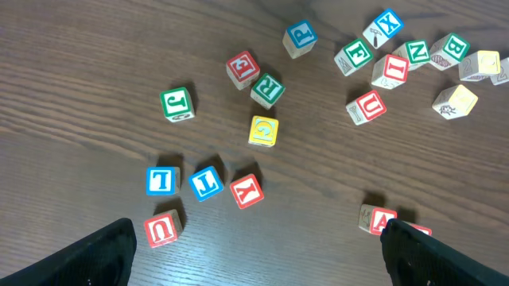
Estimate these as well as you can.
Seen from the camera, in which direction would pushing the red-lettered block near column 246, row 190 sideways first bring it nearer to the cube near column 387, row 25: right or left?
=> Right
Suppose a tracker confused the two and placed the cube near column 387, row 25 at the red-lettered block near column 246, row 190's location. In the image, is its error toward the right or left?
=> Left
